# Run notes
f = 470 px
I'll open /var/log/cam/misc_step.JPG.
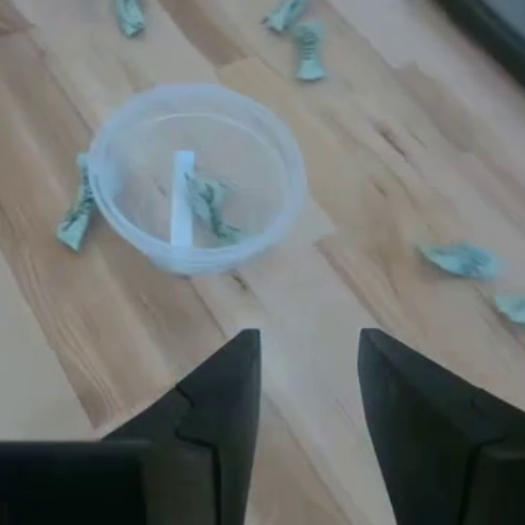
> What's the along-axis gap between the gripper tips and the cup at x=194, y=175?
19cm
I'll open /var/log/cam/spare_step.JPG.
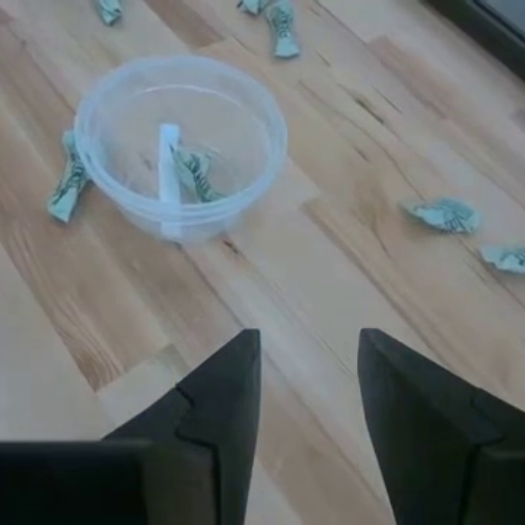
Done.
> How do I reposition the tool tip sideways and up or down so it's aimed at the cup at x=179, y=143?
left by 7cm / up by 2cm
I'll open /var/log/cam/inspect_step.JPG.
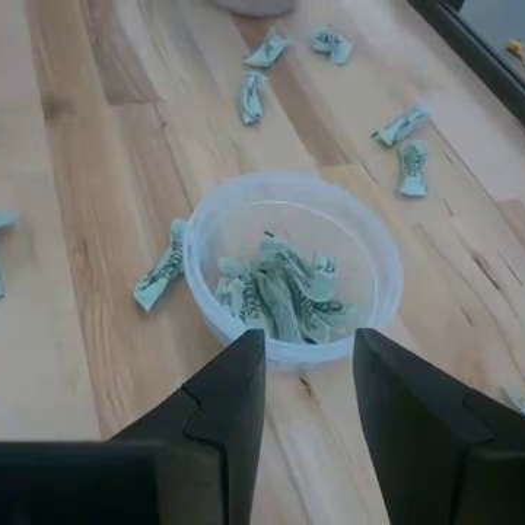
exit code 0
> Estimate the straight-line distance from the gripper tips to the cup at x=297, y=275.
15cm
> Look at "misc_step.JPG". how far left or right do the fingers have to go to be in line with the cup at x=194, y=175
left by 5cm
